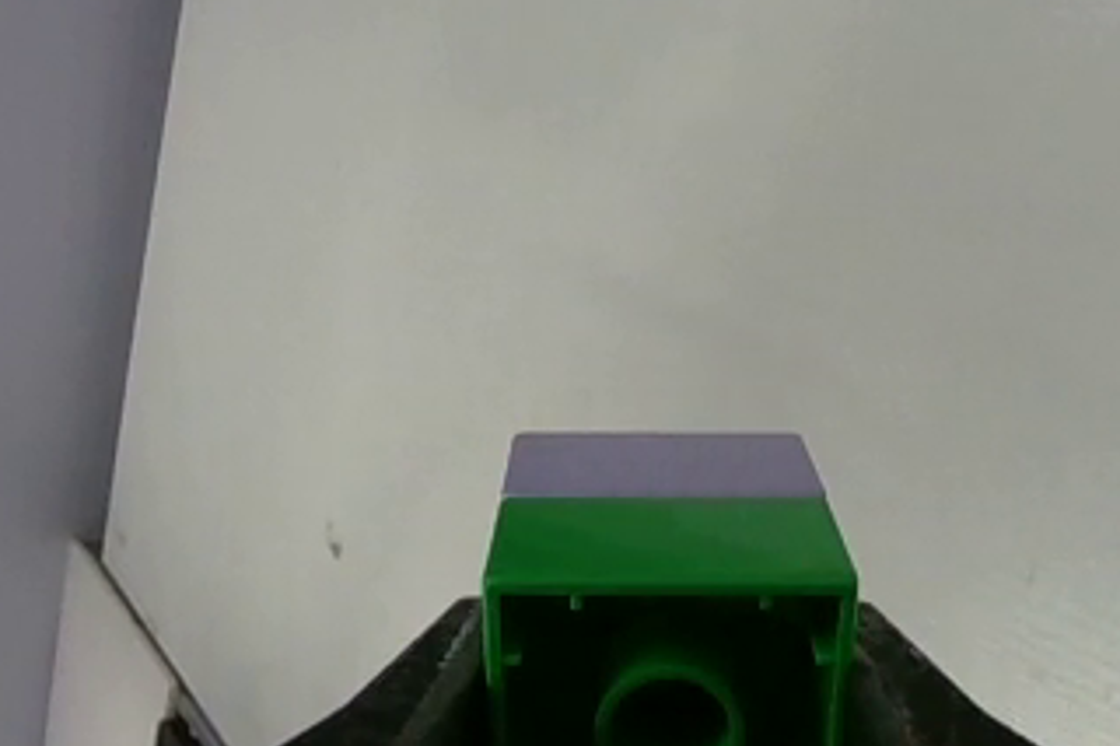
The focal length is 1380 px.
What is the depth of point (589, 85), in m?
0.446
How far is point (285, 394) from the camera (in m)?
0.623
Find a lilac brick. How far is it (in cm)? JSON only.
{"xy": [554, 467], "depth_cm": 14.1}
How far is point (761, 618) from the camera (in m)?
0.121
